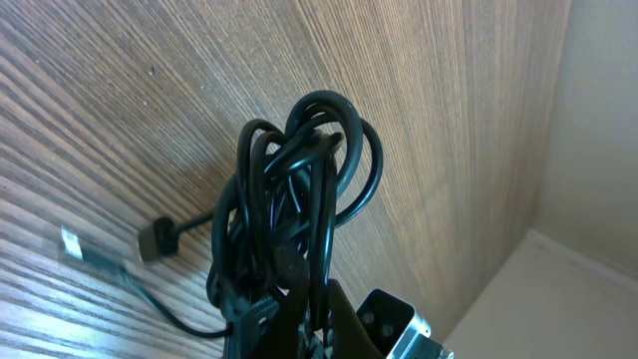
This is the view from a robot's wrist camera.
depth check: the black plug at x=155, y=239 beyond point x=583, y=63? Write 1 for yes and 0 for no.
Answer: 0
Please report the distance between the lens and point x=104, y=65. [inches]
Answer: 5.7 in.
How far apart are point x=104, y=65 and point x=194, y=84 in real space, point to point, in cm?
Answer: 4.2 cm.
